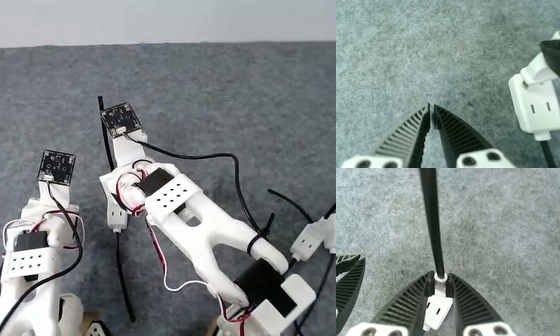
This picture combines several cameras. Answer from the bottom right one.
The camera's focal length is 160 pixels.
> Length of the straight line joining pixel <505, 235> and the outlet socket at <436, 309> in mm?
Roughly 107 mm.
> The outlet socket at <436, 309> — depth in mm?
Roughly 156 mm.
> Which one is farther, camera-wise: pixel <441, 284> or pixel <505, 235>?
Pixel <505, 235>.
